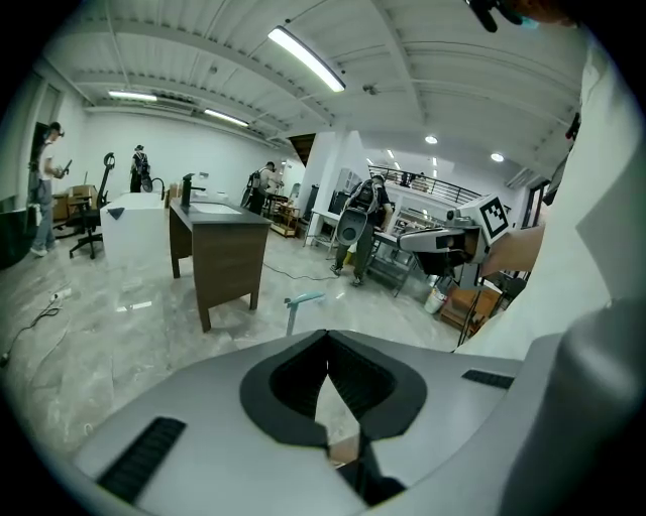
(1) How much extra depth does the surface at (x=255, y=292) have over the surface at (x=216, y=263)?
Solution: 0.38 metres
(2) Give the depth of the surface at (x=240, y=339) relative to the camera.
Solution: 0.88 metres
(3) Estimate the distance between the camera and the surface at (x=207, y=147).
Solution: 3.16 metres
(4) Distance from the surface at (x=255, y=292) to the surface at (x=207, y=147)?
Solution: 4.85 metres
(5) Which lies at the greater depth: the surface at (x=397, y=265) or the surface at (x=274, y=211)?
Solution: The surface at (x=274, y=211)
